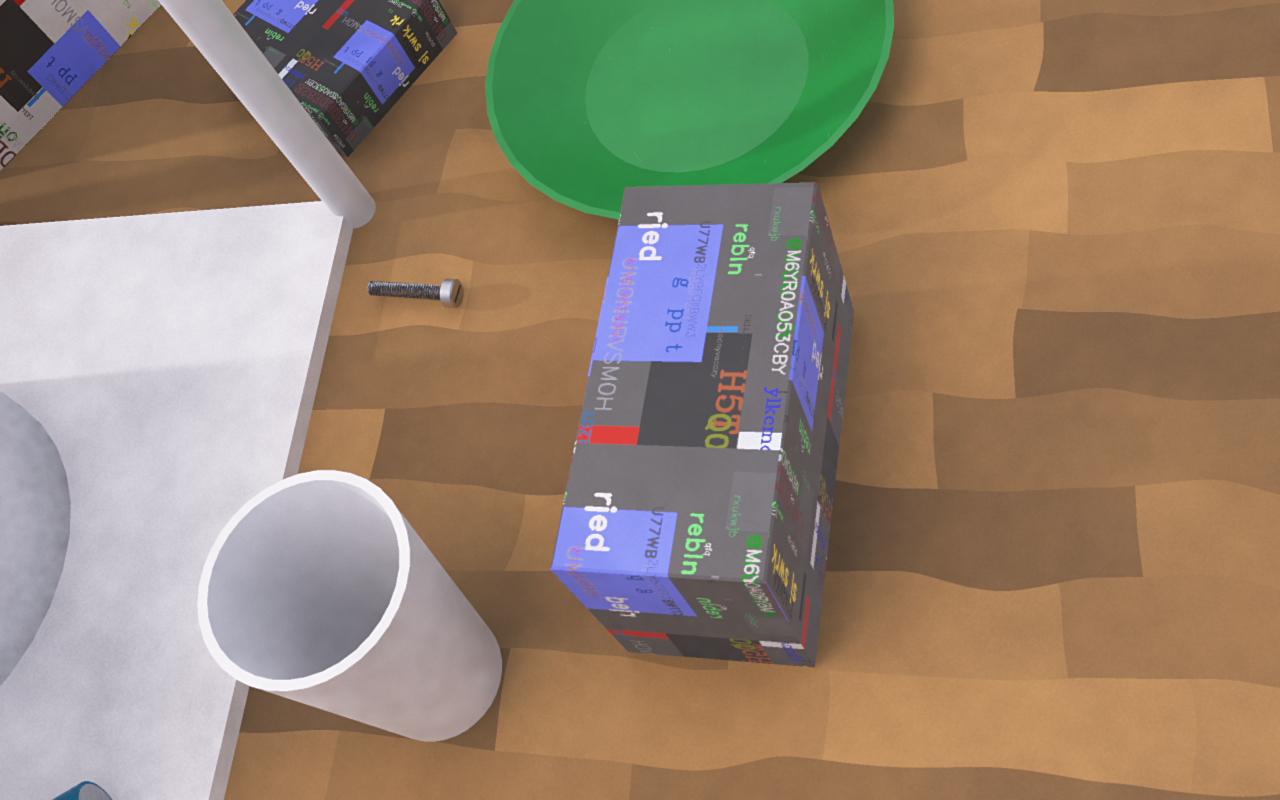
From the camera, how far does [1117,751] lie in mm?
416

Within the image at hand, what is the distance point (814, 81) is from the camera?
1.805ft

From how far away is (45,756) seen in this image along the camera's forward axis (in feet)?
1.655

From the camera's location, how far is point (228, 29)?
490 millimetres

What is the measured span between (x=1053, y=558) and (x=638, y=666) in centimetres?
13.8

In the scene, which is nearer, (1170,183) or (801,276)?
(801,276)

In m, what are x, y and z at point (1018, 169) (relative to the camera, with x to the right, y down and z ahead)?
(0.137, -0.084, 0.515)

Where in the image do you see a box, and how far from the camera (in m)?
(711, 425), 0.408 m

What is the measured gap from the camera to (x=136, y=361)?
577mm

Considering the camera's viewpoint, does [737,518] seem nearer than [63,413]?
Yes

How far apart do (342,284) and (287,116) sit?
7.7 centimetres

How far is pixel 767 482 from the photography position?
395 millimetres

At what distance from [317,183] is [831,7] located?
0.215 meters

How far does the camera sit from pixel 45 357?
1.940 feet

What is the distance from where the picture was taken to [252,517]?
419mm

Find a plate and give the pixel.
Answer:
(677, 90)

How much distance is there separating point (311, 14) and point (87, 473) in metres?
0.217

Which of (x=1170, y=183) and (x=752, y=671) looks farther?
(x=1170, y=183)

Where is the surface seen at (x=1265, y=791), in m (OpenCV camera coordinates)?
(0.177, 0.111, 0.401)
